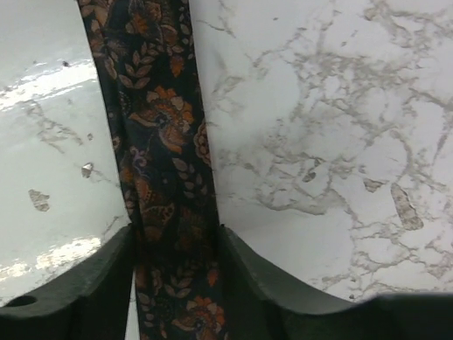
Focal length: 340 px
<question>Can you confirm the jaws are lined up with the fabric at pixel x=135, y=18 to within 0.04 m?</question>
<answer>No</answer>
<question>How far forward is the fabric, measured from the fingertips along where the gripper points, in metres? Tell me briefly.</question>
<answer>Close to 0.05 m.</answer>
